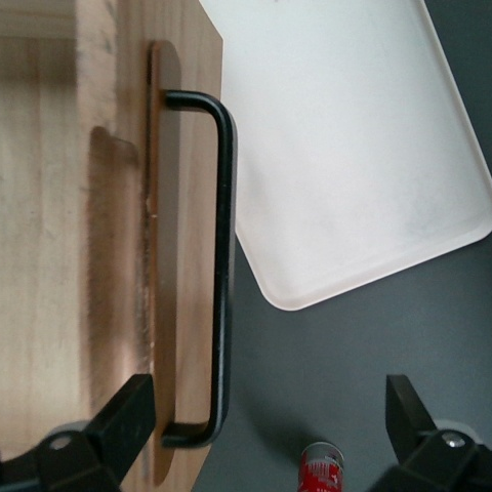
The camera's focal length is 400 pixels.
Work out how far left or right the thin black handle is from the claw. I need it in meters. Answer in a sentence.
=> The lateral move that lines the hand up with the thin black handle is 0.04 m to the left.
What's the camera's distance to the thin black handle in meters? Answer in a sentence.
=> The estimated depth of the thin black handle from the camera is 0.18 m.
